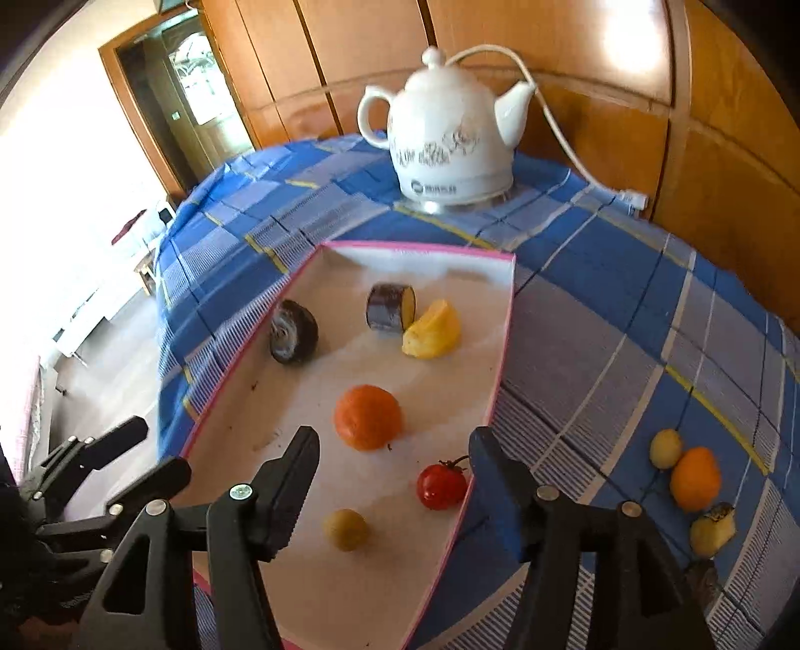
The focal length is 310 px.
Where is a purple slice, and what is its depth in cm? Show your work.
Location: (390, 308)
Endpoints: (388, 333), (394, 283)
Span in the image = sqrt((394 - 388)^2 + (333 - 283)^2) = 50 px
Real span: about 3.7 cm
Depth = focal length * real span / span in the image = 310 * 3.7 / 50 = 22.9 cm
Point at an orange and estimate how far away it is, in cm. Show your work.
Location: (369, 416)
Endpoints: (346, 391), (389, 444)
Span in the image = sqrt((389 - 346)^2 + (444 - 391)^2) = 68 px
Real span: about 3.9 cm
Depth = focal length * real span / span in the image = 310 * 3.9 / 68 = 17.8 cm
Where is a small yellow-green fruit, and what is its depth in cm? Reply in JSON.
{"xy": [346, 529], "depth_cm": 14.2}
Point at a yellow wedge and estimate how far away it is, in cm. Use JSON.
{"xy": [433, 325], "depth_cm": 19.9}
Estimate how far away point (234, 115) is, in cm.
283.1
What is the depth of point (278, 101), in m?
0.75
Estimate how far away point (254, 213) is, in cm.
48.1
